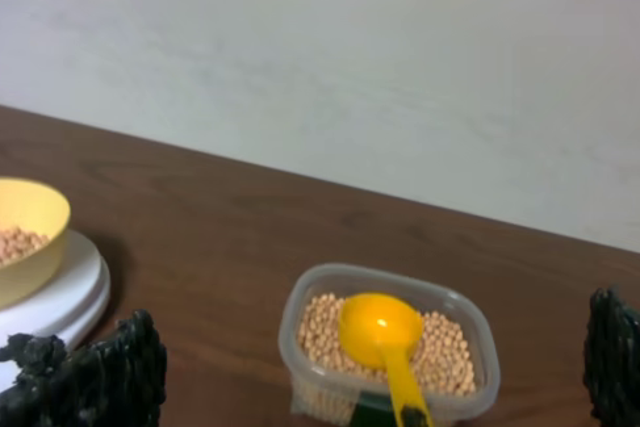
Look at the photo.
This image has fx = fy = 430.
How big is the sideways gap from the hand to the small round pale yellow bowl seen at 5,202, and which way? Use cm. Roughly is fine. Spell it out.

Left by twenty-nine centimetres.

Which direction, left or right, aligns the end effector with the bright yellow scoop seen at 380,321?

Right.

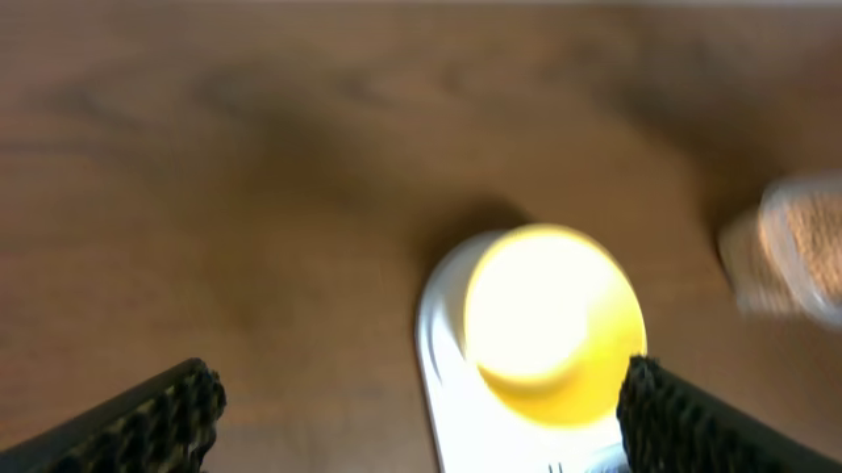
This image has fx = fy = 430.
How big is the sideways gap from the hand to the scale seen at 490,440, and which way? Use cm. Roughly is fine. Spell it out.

Right by four centimetres.

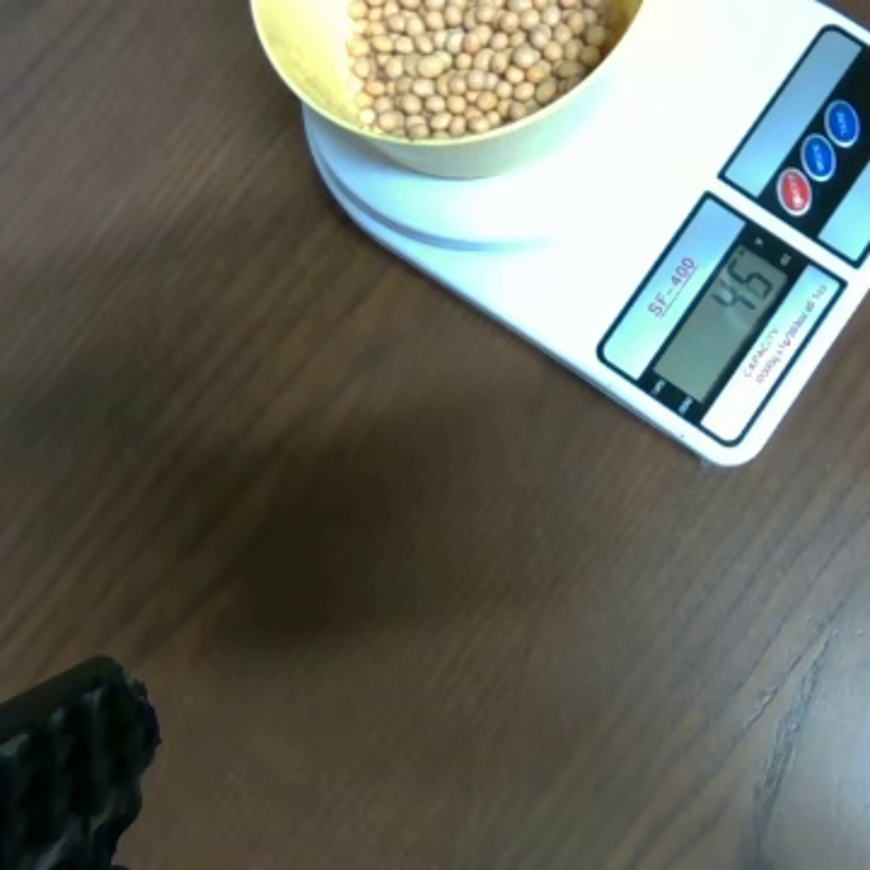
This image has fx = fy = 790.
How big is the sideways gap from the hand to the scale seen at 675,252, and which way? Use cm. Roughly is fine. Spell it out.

Right by five centimetres.

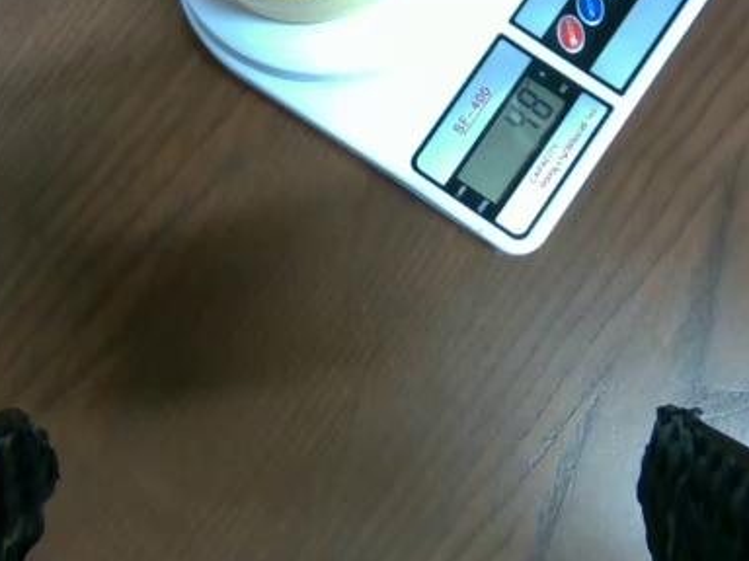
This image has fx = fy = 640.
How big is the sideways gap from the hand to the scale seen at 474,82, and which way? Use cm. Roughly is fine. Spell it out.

Right by five centimetres.

